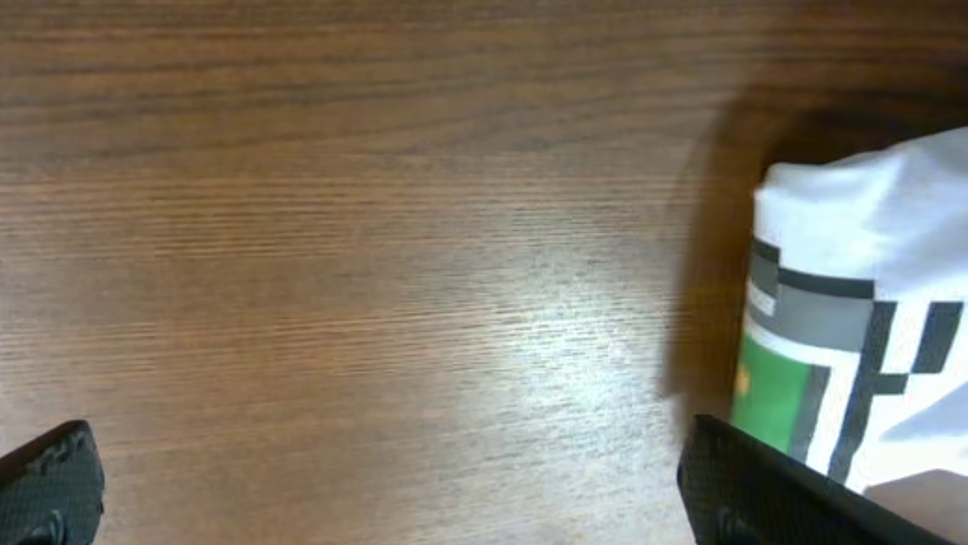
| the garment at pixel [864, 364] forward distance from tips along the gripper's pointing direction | 0.091 m. |
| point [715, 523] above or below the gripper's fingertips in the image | Below. |
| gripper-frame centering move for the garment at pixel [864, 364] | Right by 0.157 m; down by 0.055 m. |
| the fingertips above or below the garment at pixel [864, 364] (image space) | Below. |
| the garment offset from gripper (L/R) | Right by 0.157 m. |
